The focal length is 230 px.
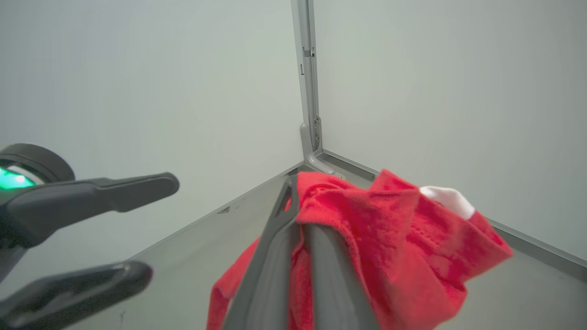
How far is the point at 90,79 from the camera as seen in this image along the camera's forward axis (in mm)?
464

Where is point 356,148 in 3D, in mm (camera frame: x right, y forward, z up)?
(255, 903, 63)

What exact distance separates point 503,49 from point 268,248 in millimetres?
661

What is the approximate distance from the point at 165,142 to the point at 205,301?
44.1 centimetres

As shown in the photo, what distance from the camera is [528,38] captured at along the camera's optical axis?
0.42 metres

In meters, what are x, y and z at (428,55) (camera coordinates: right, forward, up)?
(0.354, 0.575, 0.284)

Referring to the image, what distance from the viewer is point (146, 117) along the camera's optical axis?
558 millimetres

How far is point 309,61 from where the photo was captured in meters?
0.86

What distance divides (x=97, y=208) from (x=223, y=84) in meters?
0.59

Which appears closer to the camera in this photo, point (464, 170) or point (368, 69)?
point (464, 170)

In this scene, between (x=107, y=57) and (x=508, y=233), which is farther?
(x=508, y=233)

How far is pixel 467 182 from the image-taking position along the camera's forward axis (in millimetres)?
632

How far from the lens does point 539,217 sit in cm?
52.7

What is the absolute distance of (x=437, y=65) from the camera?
0.57 metres

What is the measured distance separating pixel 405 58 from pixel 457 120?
0.22 metres

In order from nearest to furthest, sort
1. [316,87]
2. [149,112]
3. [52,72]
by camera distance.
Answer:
[52,72], [149,112], [316,87]

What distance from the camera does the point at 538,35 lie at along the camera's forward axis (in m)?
0.41

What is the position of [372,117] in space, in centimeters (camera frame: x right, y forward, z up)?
(27.8, 78.4, 16.4)

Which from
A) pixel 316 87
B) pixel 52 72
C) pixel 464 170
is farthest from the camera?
pixel 316 87

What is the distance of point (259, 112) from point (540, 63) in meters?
0.70

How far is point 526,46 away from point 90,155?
97.8 centimetres

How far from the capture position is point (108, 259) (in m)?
0.63
